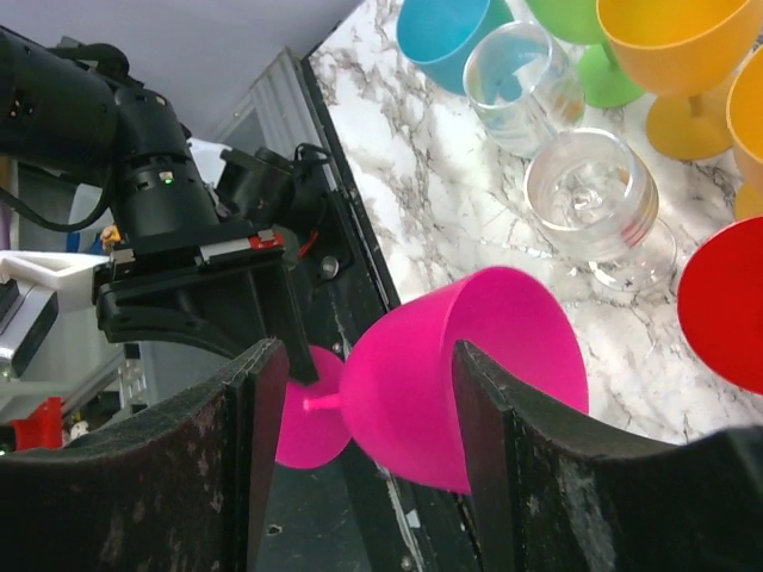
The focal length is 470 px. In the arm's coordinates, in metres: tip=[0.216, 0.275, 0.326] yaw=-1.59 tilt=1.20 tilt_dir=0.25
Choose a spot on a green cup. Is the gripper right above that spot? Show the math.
Green cup: at (570, 20)
Where the gripper would land: (411, 357)
Error right in the picture ≈ 0.048 m
Error up in the picture ≈ 0.236 m
Picture right, in the arm's axes = (cos(yaw), sin(yaw)) = (cos(-1.59), sin(-1.59)) = (-0.019, -1.000)
Picture up, in the arm's axes = (-sin(yaw), cos(yaw)) = (1.000, -0.019)
Move = error right × picture right + error up × picture up = 0.048 × (-0.019, -1.000) + 0.236 × (1.000, -0.019) = (0.235, -0.052) m
New position = tip + move = (0.216, 0.275) + (0.235, -0.052) = (0.451, 0.223) m
Length of the move = √(0.235² + (-0.052)²) = 0.241 m
Lined up (within 0.02 m)? 0.241 ≥ 0.02, so no
